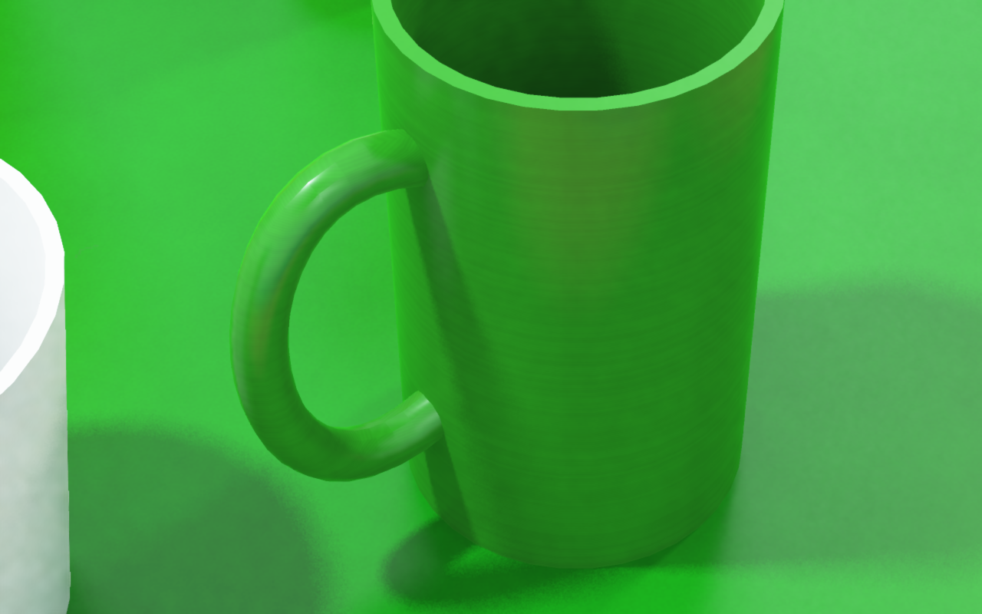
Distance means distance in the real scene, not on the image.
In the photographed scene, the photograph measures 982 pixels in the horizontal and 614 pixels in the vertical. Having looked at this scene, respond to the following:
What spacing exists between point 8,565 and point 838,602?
0.153 metres

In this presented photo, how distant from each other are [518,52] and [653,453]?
3.10 inches

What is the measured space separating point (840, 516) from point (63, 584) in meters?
0.149

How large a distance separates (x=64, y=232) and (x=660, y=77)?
151 millimetres

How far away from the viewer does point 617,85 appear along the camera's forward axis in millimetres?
397

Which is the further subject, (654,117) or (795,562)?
(795,562)

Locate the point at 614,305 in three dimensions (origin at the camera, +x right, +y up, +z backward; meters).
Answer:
(0.021, 0.000, -0.350)

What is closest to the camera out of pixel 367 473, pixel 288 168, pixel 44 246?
pixel 44 246

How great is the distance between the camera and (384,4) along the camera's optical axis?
338 millimetres

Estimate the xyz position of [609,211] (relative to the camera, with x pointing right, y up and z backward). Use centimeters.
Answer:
(1.9, 1.5, -33.4)

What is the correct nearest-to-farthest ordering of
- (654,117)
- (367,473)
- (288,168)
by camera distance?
1. (654,117)
2. (367,473)
3. (288,168)

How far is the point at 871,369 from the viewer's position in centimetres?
43.4

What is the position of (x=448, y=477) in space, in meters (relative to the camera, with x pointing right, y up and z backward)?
(-0.008, -0.032, -0.397)

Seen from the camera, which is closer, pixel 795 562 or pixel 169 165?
pixel 795 562

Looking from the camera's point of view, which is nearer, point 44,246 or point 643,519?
point 44,246

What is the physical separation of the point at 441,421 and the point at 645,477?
0.039 meters

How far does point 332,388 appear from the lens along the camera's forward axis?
0.434 meters

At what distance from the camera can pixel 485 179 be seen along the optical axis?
1.094 feet

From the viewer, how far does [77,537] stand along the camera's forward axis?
40.8 cm

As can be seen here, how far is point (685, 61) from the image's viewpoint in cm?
38.4

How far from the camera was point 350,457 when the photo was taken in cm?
37.8

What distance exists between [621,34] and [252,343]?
0.095 metres

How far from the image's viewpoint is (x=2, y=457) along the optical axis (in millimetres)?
333
